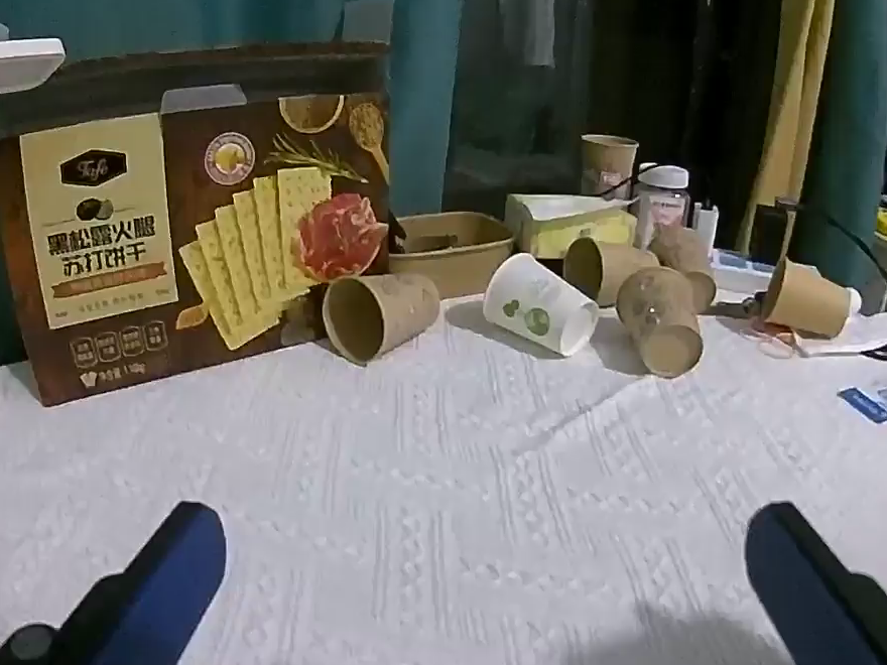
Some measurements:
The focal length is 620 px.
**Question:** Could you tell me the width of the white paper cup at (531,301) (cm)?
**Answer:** I'd say 6.0 centimeters.

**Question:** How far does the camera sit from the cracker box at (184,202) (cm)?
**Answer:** About 42.6 centimeters from the camera.

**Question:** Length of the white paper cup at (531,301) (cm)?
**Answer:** 10.0 centimeters, roughly.

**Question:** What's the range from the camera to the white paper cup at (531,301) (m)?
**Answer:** That's 0.532 meters.

